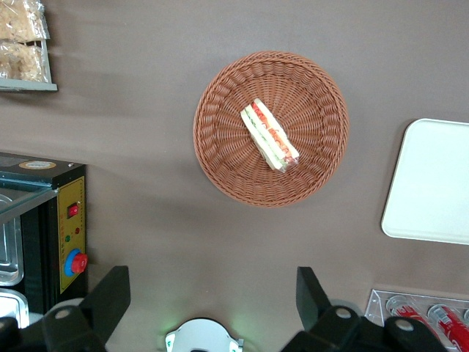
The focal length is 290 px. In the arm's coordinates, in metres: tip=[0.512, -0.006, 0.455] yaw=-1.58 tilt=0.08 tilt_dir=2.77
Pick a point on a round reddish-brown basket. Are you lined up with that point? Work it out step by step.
Round reddish-brown basket: pixel (220, 154)
Going straight down, the gripper lands at: (235, 154)
Error right in the image: about -0.031 m
Error up in the image: about 0.001 m
Image right, in the arm's axes = (cos(yaw), sin(yaw)) = (cos(-1.58), sin(-1.58)) = (-0.009, -1.000)
Image up, in the arm's axes = (-sin(yaw), cos(yaw)) = (1.000, -0.009)
Move = error right * image right + error up * image up = -0.031 * (-0.009, -1.000) + 0.001 * (1.000, -0.009) = (0.001, 0.031) m
Target = tip + move = (0.512, -0.006) + (0.001, 0.031) = (0.513, 0.025) m
Length of the move = sqrt(0.001^2 + 0.031^2) = 0.031 m
Lined up (within 0.02 m)? 0.031 >= 0.02, so no
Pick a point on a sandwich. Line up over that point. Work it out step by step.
Sandwich: pixel (269, 136)
Going straight down, the gripper lands at: (235, 154)
Error right in the image: about 0.063 m
Error up in the image: about 0.045 m
Image right, in the arm's axes = (cos(yaw), sin(yaw)) = (cos(-1.58), sin(-1.58)) = (-0.009, -1.000)
Image up, in the arm's axes = (-sin(yaw), cos(yaw)) = (1.000, -0.009)
Move = error right * image right + error up * image up = 0.063 * (-0.009, -1.000) + 0.045 * (1.000, -0.009) = (0.044, -0.063) m
Target = tip + move = (0.512, -0.006) + (0.044, -0.063) = (0.556, -0.069) m
Length of the move = sqrt(0.044^2 + (-0.063)^2) = 0.077 m
Lined up already (within 0.02 m)? 0.077 >= 0.02, so no
